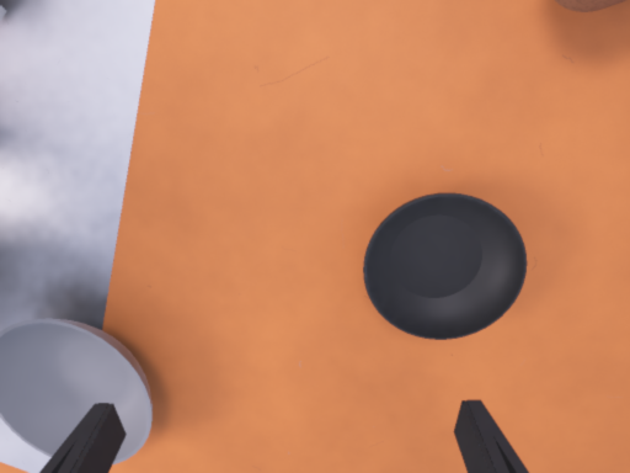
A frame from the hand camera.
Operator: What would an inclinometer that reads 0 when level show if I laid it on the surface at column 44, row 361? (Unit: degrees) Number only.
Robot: 32
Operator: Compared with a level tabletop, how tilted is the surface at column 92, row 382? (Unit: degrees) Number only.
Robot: 0
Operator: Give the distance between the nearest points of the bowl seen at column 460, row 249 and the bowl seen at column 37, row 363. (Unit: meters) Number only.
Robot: 0.181
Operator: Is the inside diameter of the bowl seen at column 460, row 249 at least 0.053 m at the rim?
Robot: yes
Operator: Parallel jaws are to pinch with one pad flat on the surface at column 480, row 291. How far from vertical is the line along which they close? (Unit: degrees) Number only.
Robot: 35
